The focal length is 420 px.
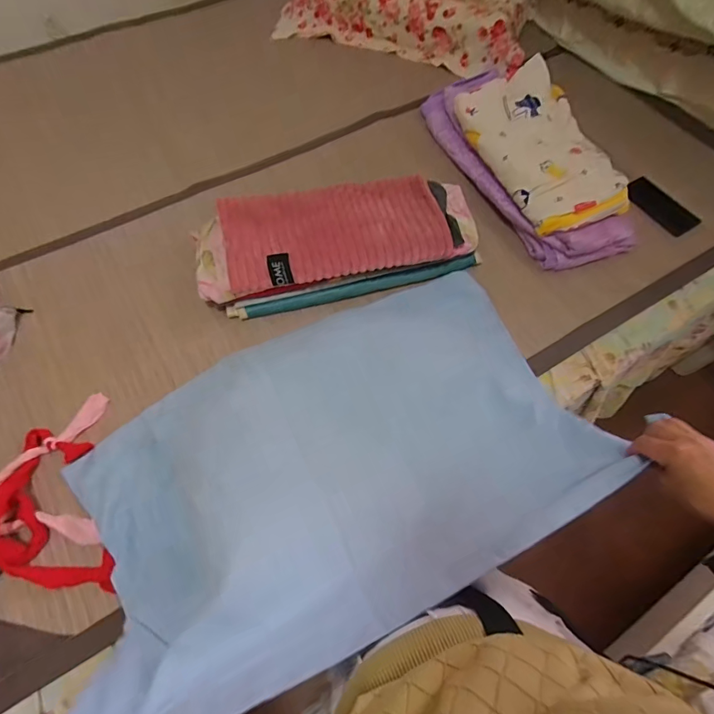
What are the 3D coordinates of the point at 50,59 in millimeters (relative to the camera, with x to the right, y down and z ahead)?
(-800, -774, 1117)

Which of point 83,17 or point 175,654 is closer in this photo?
point 175,654

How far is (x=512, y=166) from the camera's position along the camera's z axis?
86.8cm

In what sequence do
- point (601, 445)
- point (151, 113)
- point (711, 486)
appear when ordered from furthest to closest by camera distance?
1. point (151, 113)
2. point (601, 445)
3. point (711, 486)

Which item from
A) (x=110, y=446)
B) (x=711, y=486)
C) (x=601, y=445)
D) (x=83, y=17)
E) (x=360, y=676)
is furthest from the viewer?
(x=83, y=17)

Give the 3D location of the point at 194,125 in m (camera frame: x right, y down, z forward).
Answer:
(-0.391, -0.555, 1.031)

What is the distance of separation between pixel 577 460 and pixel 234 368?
53.5 centimetres

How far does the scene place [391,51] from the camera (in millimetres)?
1190

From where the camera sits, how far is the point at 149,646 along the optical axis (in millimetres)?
463

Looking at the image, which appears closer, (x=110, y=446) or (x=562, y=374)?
(x=110, y=446)

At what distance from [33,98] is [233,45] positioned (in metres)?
0.517

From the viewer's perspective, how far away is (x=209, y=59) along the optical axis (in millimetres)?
1143

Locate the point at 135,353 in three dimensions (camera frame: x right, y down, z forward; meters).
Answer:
(-0.403, -0.005, 0.765)

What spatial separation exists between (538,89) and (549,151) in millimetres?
184

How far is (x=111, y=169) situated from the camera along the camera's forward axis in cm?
95.9

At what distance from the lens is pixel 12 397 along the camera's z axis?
71.3 cm

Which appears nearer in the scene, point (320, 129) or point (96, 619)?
point (96, 619)

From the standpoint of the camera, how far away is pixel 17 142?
961 mm

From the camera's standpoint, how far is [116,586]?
0.568 m

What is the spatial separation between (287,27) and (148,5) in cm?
49.1

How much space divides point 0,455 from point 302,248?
1.970 ft

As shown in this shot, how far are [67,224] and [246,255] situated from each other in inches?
17.51

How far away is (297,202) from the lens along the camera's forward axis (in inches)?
31.35
